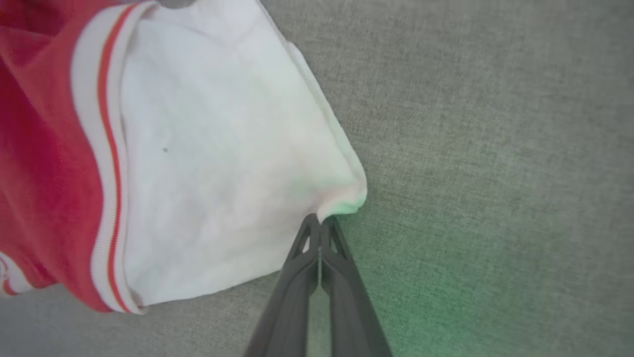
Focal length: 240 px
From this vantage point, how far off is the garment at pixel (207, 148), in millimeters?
108

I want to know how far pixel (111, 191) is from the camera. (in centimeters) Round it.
11

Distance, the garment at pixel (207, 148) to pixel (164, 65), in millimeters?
42

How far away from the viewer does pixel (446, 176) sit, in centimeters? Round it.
10

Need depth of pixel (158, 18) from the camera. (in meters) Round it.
0.11

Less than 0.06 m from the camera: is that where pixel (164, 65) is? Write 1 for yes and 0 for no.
0

